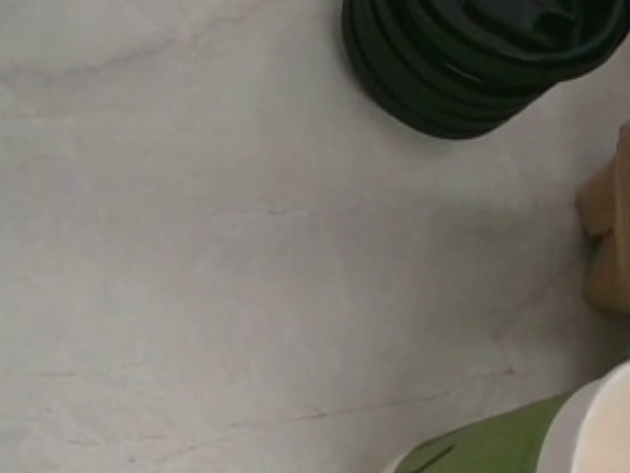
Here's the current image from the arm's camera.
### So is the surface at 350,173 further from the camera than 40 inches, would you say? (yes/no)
No.

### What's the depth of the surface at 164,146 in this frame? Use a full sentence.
Looking through the camera, the surface at 164,146 is about 12.8 inches away.

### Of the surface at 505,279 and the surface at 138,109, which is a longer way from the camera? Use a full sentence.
Comparing how far the surface at 505,279 and the surface at 138,109 are from the camera, the farther is the surface at 505,279.

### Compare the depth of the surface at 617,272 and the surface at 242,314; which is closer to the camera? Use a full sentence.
Of the surface at 617,272 and the surface at 242,314, the shallower in depth is the surface at 242,314.

